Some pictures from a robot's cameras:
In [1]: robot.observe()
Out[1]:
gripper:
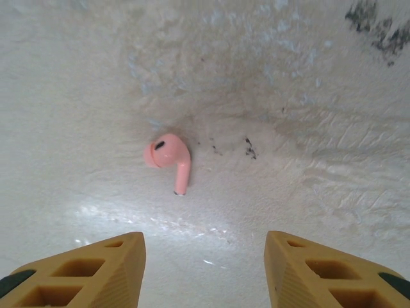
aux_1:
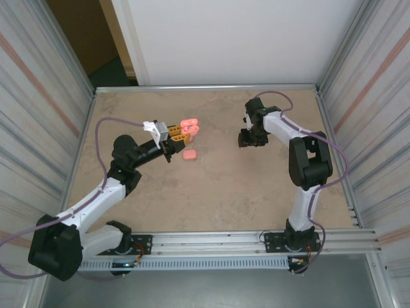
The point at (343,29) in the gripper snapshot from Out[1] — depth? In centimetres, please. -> approximately 11cm
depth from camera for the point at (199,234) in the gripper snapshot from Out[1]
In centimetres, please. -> approximately 14cm
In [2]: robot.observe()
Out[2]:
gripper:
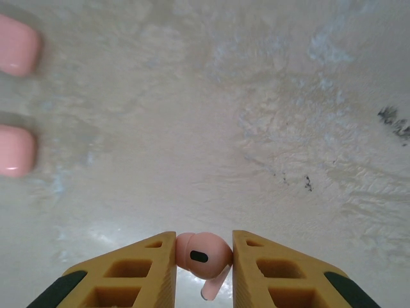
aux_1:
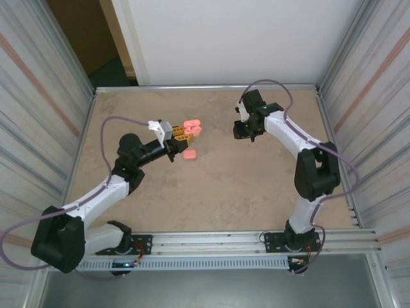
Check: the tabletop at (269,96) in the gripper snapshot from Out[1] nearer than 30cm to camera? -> yes
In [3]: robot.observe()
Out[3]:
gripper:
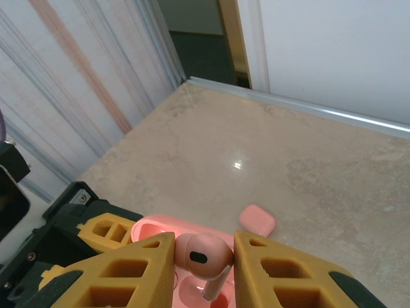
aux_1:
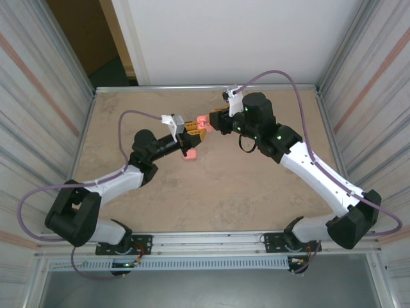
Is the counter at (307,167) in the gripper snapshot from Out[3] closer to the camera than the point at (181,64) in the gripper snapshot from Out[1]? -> no
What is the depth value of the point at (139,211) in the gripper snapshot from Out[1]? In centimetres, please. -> approximately 14cm
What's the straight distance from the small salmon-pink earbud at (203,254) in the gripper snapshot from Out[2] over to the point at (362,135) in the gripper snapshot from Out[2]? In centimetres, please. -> approximately 16cm
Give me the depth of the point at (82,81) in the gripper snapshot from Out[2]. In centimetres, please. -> approximately 22cm
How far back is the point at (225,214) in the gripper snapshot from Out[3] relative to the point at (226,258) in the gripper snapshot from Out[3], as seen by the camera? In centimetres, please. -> approximately 39cm
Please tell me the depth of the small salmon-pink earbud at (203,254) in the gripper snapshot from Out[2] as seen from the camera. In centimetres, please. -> approximately 8cm
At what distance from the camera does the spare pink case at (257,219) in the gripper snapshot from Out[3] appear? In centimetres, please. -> approximately 43cm
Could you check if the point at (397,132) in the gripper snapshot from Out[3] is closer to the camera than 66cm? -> yes
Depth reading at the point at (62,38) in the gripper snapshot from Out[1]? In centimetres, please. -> approximately 12cm
